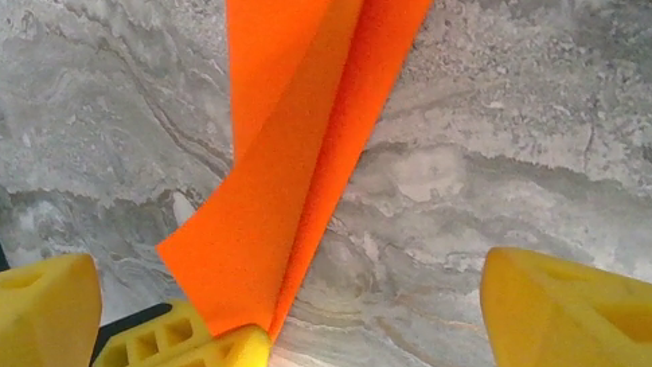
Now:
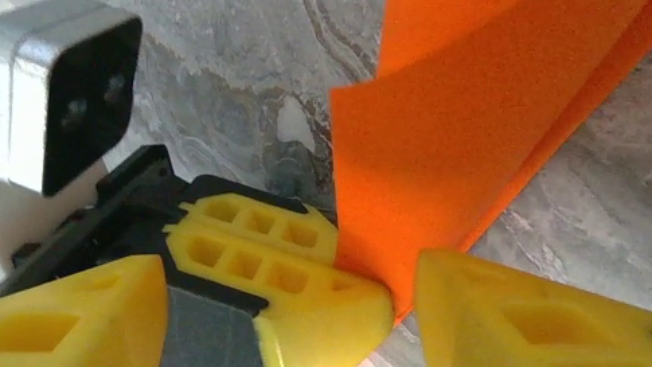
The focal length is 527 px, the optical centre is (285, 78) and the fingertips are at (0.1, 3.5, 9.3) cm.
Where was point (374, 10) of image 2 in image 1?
[200, 113]
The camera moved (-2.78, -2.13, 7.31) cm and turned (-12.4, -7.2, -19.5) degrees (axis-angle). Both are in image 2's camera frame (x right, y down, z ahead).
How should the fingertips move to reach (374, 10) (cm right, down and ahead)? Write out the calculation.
Match in image 1: (200, 113)
Lens distortion: small
Without the rotation = (200, 113) rotated by (12.4, 7.2, 19.5) degrees = (278, -19)
Parallax in x = 278 - 374 = -96 px
Pixels from centre = 278 - 285 = -7 px
Depth = (focal length * move right - pixels from centre * move ahead) / parallax = (527 * (-2.78) - (-7) * 7.31) / (-96) = (-1465.06 - (-51.17)) / (-96) = -1413.89 / (-96) = 14.7 cm
Right of the camera = (x - centre x) * depth / focal length = (374 - 285) * 14.7 / 527 = 2.5 cm
Down from the camera = (y - centre y) * depth / focal length = (10 - 78) * 14.7 / 527 = -1.9 cm
Offset = (right, down, depth) - fingertips = (2.5, -1.9, 14.7) - (0.1, 3.5, 9.3) = (2.4, -5.4, 5.4) cm
Between the fingers? no
